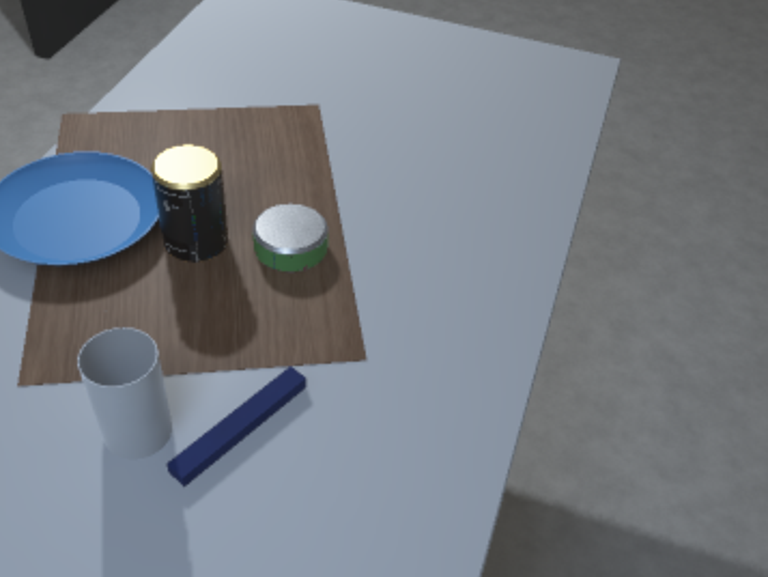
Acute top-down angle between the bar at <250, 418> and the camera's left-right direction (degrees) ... 50
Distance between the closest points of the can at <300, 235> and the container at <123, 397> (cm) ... 21.7
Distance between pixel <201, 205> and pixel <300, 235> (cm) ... 11.4
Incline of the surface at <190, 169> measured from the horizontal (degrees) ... 0
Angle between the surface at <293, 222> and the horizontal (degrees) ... 0
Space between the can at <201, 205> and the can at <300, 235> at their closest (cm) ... 3.0
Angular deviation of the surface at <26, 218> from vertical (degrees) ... 89
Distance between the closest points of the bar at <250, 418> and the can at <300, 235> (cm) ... 14.6
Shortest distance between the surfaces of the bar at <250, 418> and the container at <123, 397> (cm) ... 2.5
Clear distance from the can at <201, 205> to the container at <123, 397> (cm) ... 19.7
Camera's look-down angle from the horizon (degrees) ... 45
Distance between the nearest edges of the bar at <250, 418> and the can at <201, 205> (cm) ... 19.0
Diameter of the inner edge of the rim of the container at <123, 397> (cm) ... 6.4
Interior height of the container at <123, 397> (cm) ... 10.3
